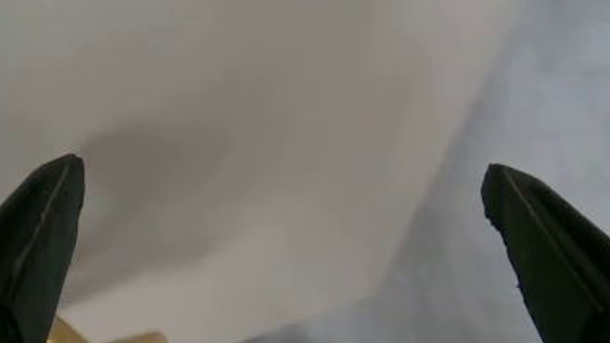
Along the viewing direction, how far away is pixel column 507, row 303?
64.1cm
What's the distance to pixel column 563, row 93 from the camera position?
65.9cm
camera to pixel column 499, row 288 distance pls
64.6cm
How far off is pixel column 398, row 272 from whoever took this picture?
68.8cm
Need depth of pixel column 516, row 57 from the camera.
68.4cm
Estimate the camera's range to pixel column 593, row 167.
63.5cm
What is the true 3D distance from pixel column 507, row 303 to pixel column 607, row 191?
16.6cm
